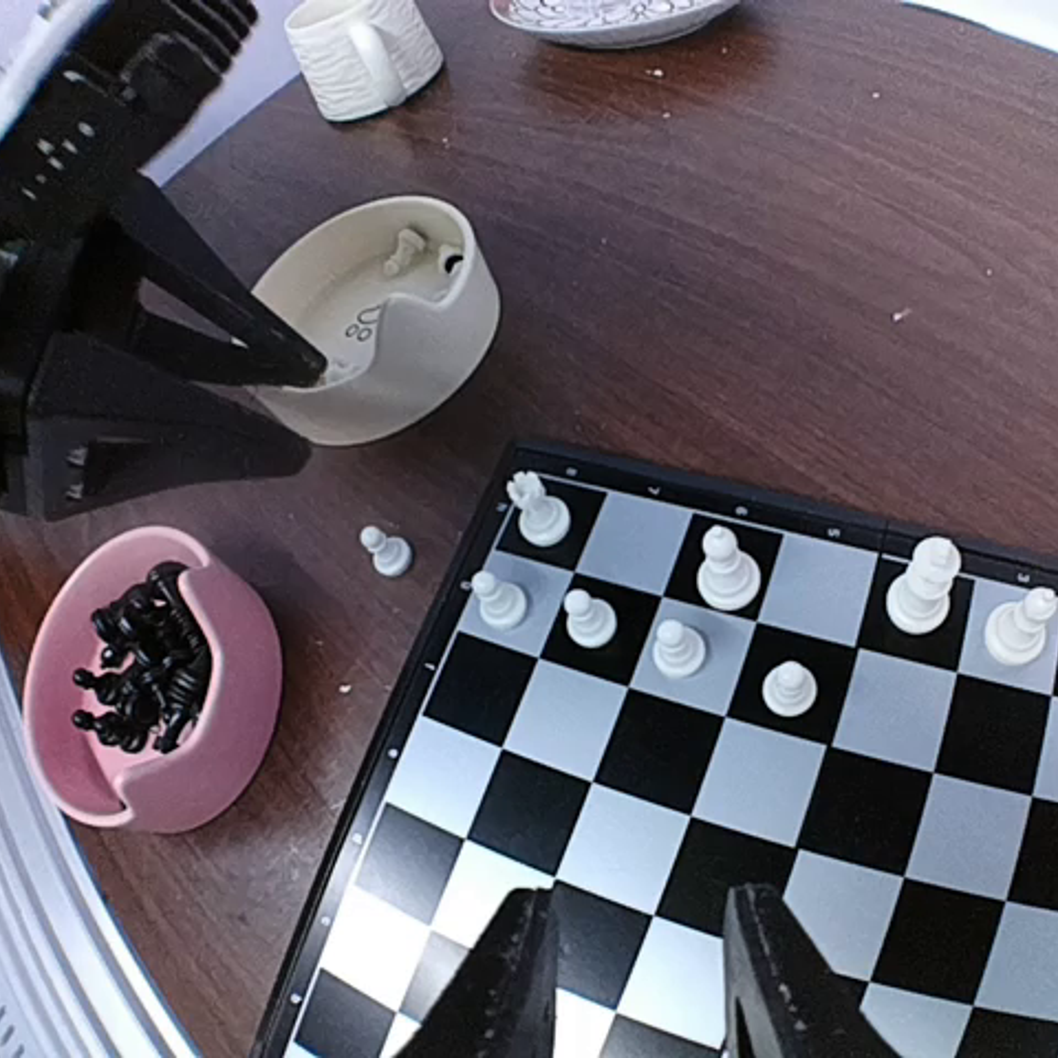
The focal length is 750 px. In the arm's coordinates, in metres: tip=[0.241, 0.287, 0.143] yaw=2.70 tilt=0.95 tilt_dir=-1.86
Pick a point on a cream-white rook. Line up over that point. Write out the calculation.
Cream-white rook: at (1017, 633)
Going straight down, the gripper lands at: (723, 914)
Gap right in the picture ≈ 0.093 m
Gap up in the picture ≈ 0.072 m
Picture right, in the arm's axes = (cos(yaw), sin(yaw)) = (cos(2.70), sin(2.70)) = (-0.904, 0.427)
Picture up, in the arm's axes = (-sin(yaw), cos(yaw)) = (-0.427, -0.904)
Move = gap right × picture right + gap up × picture up = 0.093 × (-0.904, 0.427) + 0.072 × (-0.427, -0.904) = (-0.115, -0.025) m
Target = tip + move = (0.241, 0.287) + (-0.115, -0.025) = (0.126, 0.262) m
Distance to move = √((-0.115)² + (-0.025)²) = 0.118 m
Lined up before moving (within 0.02 m)? 0.118 ≥ 0.02, so no
